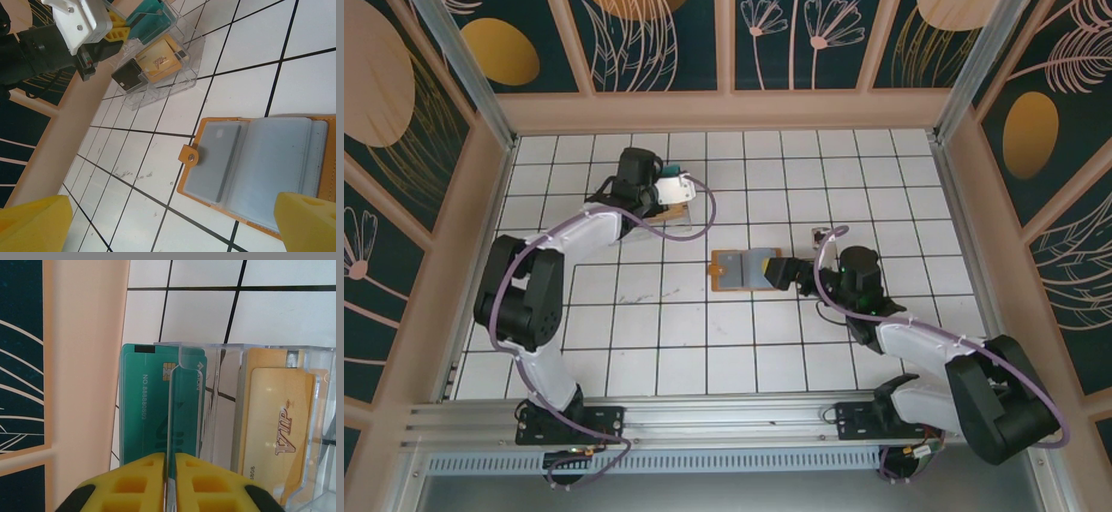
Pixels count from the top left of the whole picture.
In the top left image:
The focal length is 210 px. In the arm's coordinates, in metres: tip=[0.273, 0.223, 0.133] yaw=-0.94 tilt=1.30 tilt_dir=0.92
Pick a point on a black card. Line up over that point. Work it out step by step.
Black card: pixel (127, 75)
Going straight down, the gripper lands at: (287, 244)
Gap right in the picture ≈ -0.171 m
Gap up in the picture ≈ 0.323 m
Picture right, in the arm's axes = (cos(yaw), sin(yaw)) = (cos(-0.94), sin(-0.94)) = (0.590, -0.808)
Picture up, in the arm's axes = (-sin(yaw), cos(yaw)) = (0.808, 0.590)
Move = gap right × picture right + gap up × picture up = -0.171 × (0.590, -0.808) + 0.323 × (0.808, 0.590) = (0.160, 0.329) m
Target = tip + move = (0.273, 0.223) + (0.160, 0.329) = (0.433, 0.552) m
Distance to move = √(0.160² + 0.329²) = 0.366 m
Lined up to begin with (within 0.02 m)? 0.366 ≥ 0.02, so no
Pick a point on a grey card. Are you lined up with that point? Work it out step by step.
Grey card: pixel (215, 157)
Going straight down, the gripper lands at: (287, 244)
Gap right in the picture ≈ -0.041 m
Gap up in the picture ≈ 0.092 m
Picture right, in the arm's axes = (cos(yaw), sin(yaw)) = (cos(-0.94), sin(-0.94)) = (0.590, -0.808)
Picture up, in the arm's axes = (-sin(yaw), cos(yaw)) = (0.808, 0.590)
Move = gap right × picture right + gap up × picture up = -0.041 × (0.590, -0.808) + 0.092 × (0.808, 0.590) = (0.050, 0.087) m
Target = tip + move = (0.273, 0.223) + (0.050, 0.087) = (0.323, 0.310) m
Distance to move = √(0.050² + 0.087²) = 0.100 m
Lined up (within 0.02 m)? 0.100 ≥ 0.02, so no
